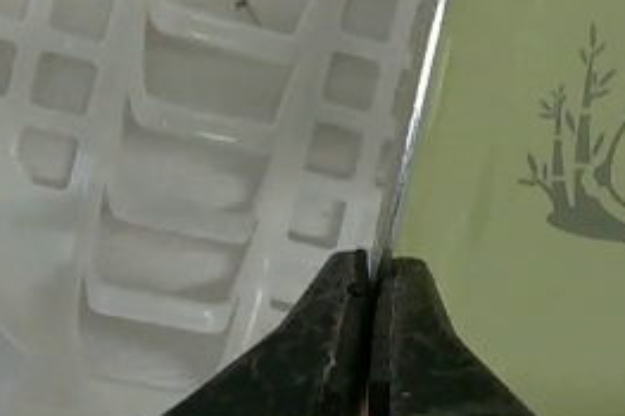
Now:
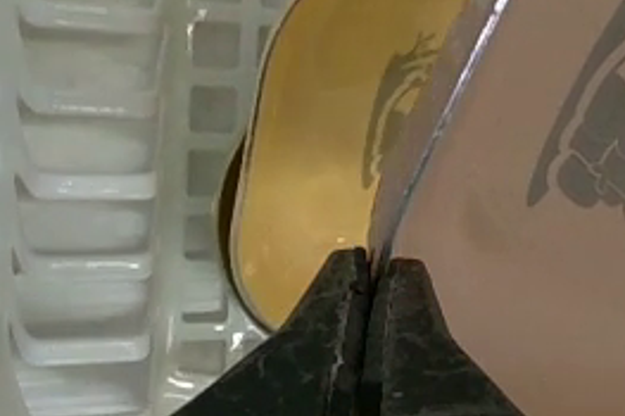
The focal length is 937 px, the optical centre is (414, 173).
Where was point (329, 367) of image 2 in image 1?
on the gripper
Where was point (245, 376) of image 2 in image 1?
on the gripper
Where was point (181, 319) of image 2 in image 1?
out of view
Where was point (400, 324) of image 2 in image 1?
on the gripper
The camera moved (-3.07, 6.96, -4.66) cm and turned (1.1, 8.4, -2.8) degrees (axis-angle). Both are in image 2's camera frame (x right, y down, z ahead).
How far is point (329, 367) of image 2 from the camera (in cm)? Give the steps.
Same point in image 1: it moves with the camera, so can't triangulate
Depth by eye ≈ 9.6 cm
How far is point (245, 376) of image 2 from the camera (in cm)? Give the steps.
Same point in image 1: it moves with the camera, so can't triangulate
Depth by eye ≈ 9.4 cm
